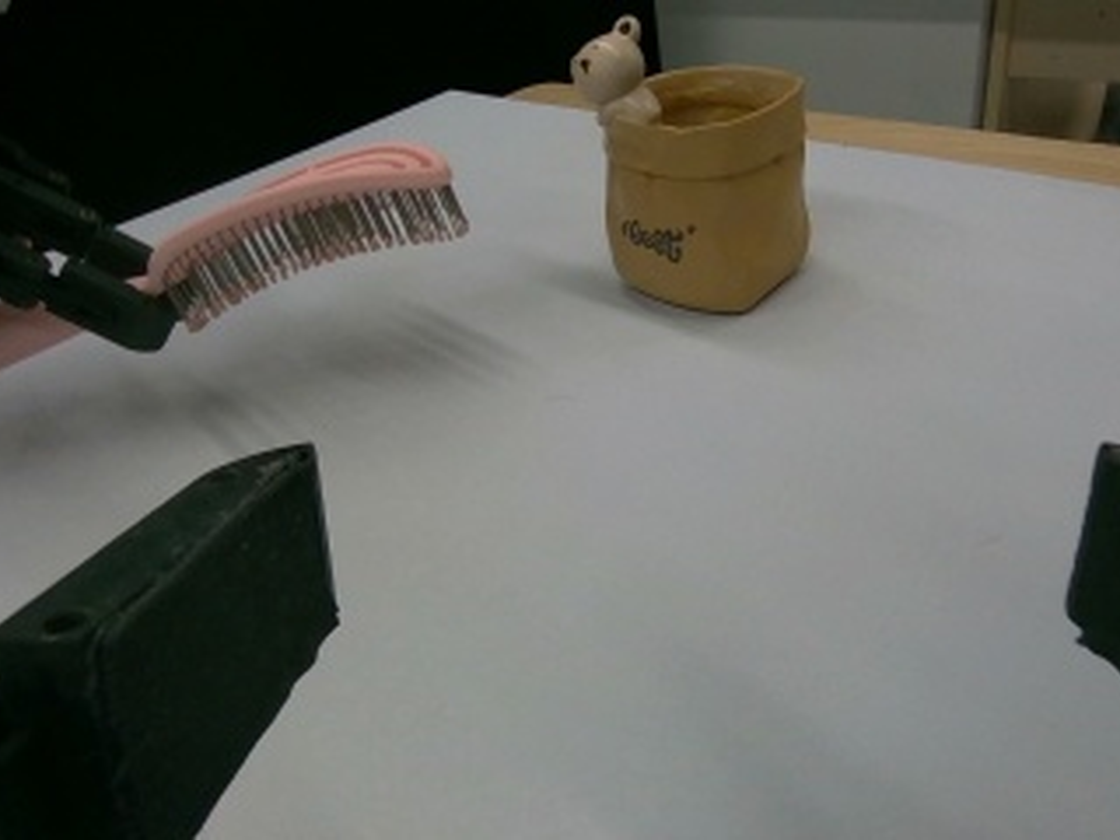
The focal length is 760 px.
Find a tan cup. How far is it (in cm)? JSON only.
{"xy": [705, 187], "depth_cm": 27.3}
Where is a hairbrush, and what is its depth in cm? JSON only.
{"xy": [309, 218], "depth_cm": 27.4}
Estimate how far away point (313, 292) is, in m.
0.39
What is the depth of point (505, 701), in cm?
18.6
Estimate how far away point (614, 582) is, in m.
0.21
